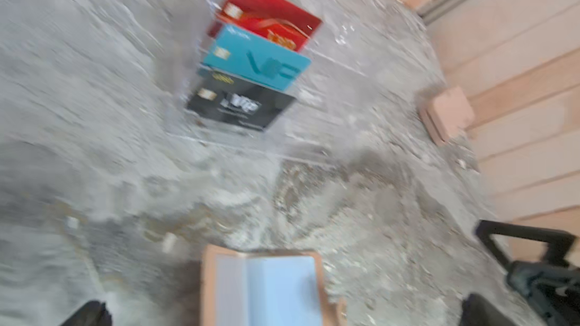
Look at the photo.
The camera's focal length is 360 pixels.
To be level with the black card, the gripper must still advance eight inches.
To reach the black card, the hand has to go left.
